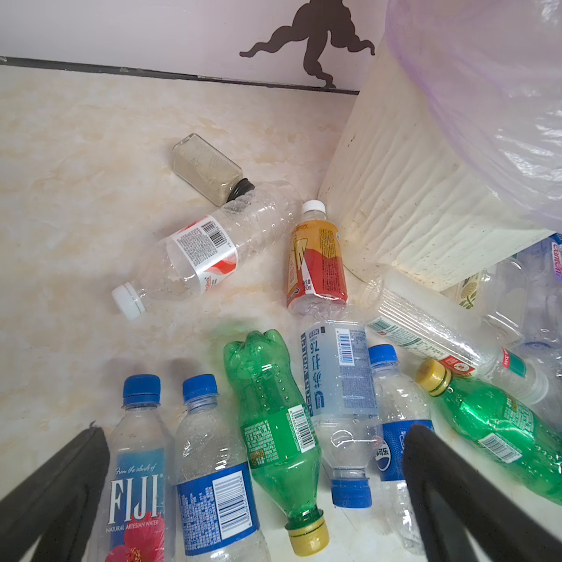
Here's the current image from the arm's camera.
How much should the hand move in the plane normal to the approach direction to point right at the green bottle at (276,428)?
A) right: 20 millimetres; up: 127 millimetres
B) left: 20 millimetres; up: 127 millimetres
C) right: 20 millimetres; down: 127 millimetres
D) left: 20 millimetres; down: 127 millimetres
C)
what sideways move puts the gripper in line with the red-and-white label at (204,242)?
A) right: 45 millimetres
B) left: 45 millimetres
B)
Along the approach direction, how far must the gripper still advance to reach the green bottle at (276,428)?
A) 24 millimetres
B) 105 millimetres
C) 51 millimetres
B)
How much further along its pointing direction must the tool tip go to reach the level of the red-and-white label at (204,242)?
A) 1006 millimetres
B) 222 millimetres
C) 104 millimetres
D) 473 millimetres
B)
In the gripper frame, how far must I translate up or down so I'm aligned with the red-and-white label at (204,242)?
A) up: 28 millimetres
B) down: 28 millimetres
B)
